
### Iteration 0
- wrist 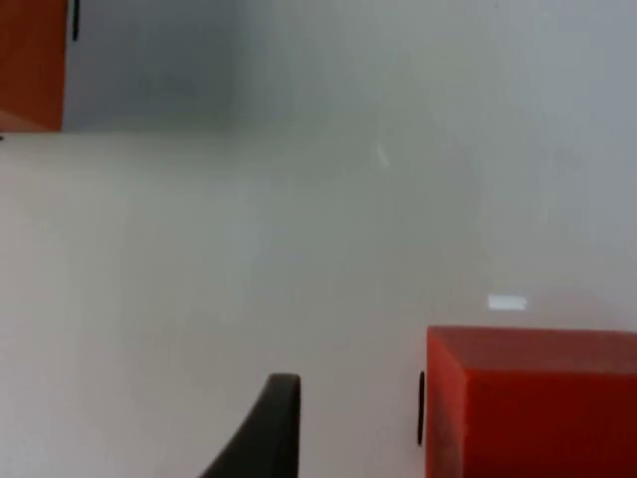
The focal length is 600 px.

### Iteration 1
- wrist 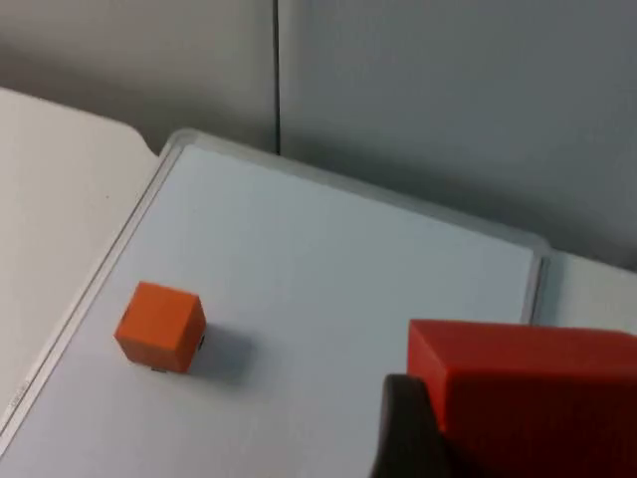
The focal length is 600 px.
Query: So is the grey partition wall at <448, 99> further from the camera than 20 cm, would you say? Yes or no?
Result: yes
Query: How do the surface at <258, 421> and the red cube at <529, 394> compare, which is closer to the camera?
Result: red cube at <529, 394>
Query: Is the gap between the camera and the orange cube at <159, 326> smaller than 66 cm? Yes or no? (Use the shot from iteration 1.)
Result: yes
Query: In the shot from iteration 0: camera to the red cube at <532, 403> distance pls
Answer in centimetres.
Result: 10.1
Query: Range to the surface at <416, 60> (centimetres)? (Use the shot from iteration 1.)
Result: 49.6
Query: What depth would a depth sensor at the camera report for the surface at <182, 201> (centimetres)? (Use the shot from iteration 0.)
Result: 16.1
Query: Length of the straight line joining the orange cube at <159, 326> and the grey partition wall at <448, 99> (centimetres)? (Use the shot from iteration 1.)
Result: 30.4
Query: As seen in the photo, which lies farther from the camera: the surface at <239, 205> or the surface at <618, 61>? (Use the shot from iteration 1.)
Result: surface at <239, 205>
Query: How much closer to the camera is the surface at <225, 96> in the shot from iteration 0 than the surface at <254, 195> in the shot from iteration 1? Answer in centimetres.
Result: 44.3
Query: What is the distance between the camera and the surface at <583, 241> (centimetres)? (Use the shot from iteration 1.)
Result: 61.5
